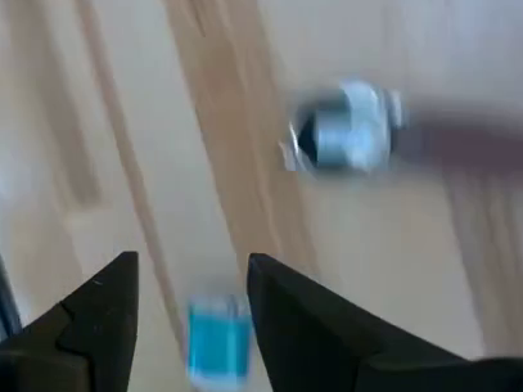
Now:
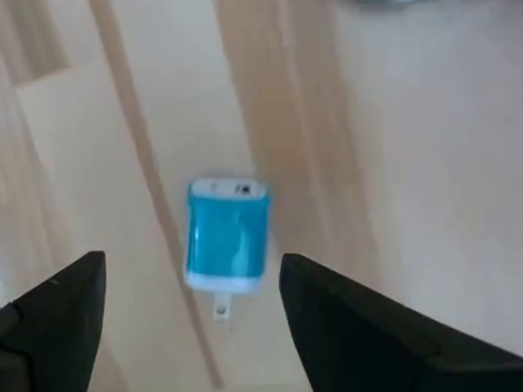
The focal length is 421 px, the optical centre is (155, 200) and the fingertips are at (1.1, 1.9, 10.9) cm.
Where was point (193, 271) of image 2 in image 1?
[194, 369]
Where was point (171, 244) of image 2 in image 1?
[181, 351]
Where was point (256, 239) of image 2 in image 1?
[241, 347]
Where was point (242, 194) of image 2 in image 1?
[229, 315]
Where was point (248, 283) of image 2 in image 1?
[237, 379]
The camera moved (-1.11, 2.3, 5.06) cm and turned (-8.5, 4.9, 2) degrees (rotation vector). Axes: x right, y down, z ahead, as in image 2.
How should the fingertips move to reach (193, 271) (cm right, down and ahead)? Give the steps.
Same point in image 1: (194, 369)
Lens distortion: small
Without the rotation = (194, 369) rotated by (8.5, -4.9, -2) degrees = (161, 299)
Shift in x = 161 - 193 = -32 px
Pixels from centre = 161 - 155 = 6 px
Depth = (focal length × move right - pixels from centre × move ahead) / shift = (421 × (-1.11) - 6 × 5.06) / (-32) = (-467.31 - 30.36) / (-32) = -497.67 / (-32) = 15.6 cm
Right of the camera = (x - centre x) × depth / focal length = (193 - 155) × 15.6 / 421 = 1.4 cm
Down from the camera = (y - centre y) × depth / focal length = (271 - 200) × 15.6 / 421 = 2.6 cm
Offset = (right, down, depth) - fingertips = (1.4, 2.6, 15.6) - (1.1, 1.9, 10.9) = (0.3, 0.7, 4.7) cm
Between the fingers? no
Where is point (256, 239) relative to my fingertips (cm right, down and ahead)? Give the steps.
Same point in image 1: (241, 347)
Lens distortion: small
Without the rotation = (241, 347) rotated by (8.5, -4.9, -2) degrees = (205, 276)
Shift in x = 205 - 256 = -51 px
Pixels from centre = 205 - 155 = 50 px
Depth = (focal length × move right - pixels from centre × move ahead) / shift = (421 × (-1.11) - 50 × 5.06) / (-51) = (-467.31 - 253) / (-51) = -720.31 / (-51) = 14.1 cm
Right of the camera = (x - centre x) × depth / focal length = (256 - 155) × 14.1 / 421 = 3.4 cm
Down from the camera = (y - centre y) × depth / focal length = (239 - 200) × 14.1 / 421 = 1.3 cm
Offset = (right, down, depth) - fingertips = (3.4, 1.3, 14.1) - (1.1, 1.9, 10.9) = (2.3, -0.6, 3.2) cm
Between the fingers? no
